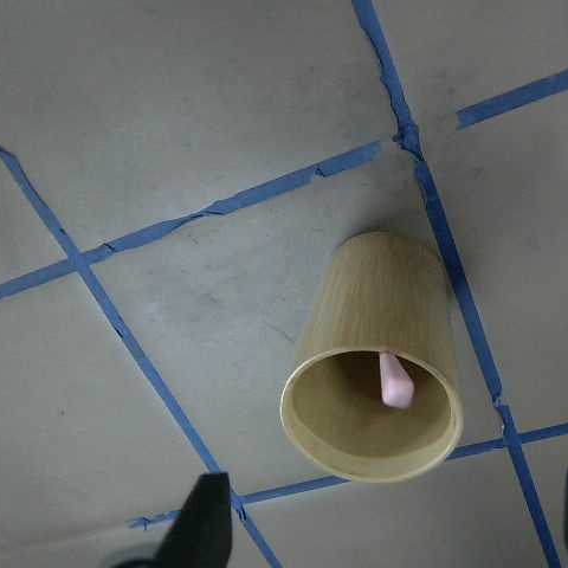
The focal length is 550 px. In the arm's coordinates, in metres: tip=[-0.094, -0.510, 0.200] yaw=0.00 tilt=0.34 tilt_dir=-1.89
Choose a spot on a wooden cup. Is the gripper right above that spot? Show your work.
Wooden cup: at (374, 312)
Going straight down, the gripper lands at: (403, 329)
Gap right in the image ≈ -0.014 m
Gap up in the image ≈ 0.002 m
Image right, in the arm's axes = (cos(yaw), sin(yaw)) = (cos(0.00), sin(0.00)) = (1.000, 0.000)
Image up, in the arm's axes = (-sin(yaw), cos(yaw)) = (0.000, 1.000)
Move = gap right · image right + gap up · image up = -0.014 · (1.000, 0.000) + 0.002 · (0.000, 1.000) = (-0.014, 0.002) m
Target = tip + move = (-0.094, -0.510) + (-0.014, 0.002) = (-0.108, -0.508) m
Distance to move = √((-0.014)² + 0.002²) = 0.014 m
Lined up (within 0.02 m)? 0.014 < 0.02, so yes
